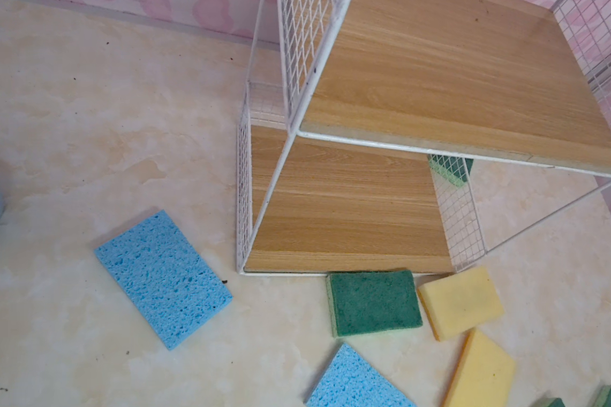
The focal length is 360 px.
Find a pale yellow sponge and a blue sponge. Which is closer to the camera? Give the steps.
Pale yellow sponge: at (458, 298), depth ≈ 48.6 cm
Blue sponge: at (166, 278), depth ≈ 36.7 cm
Comparison: 36.7 < 48.6
Closer to the camera: blue sponge
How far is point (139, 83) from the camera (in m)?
0.456
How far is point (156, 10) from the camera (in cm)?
51.9
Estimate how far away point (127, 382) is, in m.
0.335
